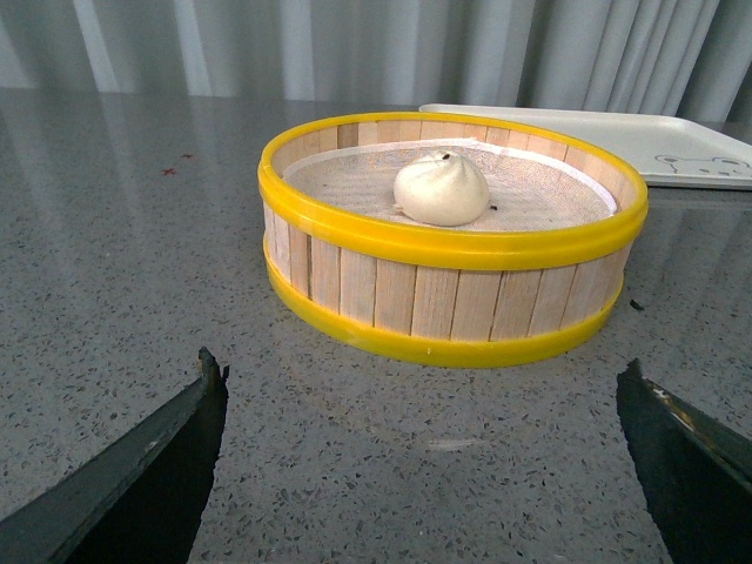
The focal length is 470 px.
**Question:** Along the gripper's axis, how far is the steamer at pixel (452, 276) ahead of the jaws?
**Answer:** 9.0 centimeters.

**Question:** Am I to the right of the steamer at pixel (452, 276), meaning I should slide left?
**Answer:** No.

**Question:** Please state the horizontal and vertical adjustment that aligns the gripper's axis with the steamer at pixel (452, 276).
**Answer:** 2.3 centimeters right, 2.2 centimeters down.

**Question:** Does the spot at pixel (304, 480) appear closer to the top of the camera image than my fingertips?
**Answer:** No.

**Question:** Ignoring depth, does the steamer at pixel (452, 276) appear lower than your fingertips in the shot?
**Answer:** No.

